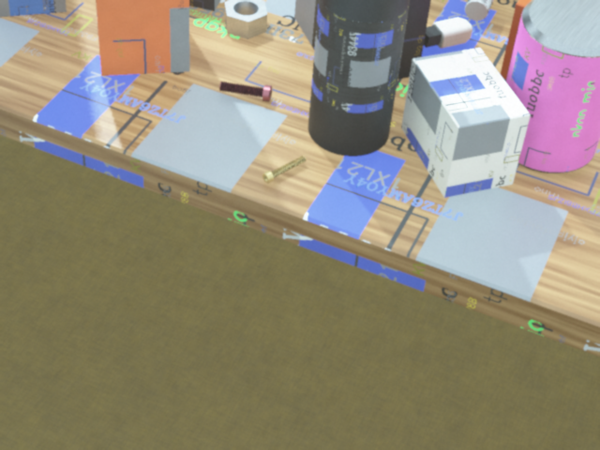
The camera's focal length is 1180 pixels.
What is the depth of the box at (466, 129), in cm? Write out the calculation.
True span ≈ 9.9 cm
Edge pixels: (451, 52), (479, 190)
Span in the image = √((479 - 451)² + (190 - 52)²) = 141 px
Depth = focal length × true span / span in the image = 1180 × 9.9 / 141 = 82.9 cm
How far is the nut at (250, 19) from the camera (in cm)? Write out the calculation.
True span ≈ 3.3 cm
Edge pixels: (224, 19), (266, 19)
Span in the image = 266 - 224 = 42 px
Depth = focal length × true span / span in the image = 1180 × 3.3 / 42 = 92.7 cm
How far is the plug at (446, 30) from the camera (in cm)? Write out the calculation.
True span ≈ 1.9 cm
Edge pixels: (444, 21), (450, 45)
Span in the image = √((450 - 444)² + (45 - 21)²) = 25 px
Depth = focal length × true span / span in the image = 1180 × 1.9 / 25 = 89.7 cm
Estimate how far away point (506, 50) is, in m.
0.900
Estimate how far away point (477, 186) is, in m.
0.818
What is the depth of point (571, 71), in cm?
77.4
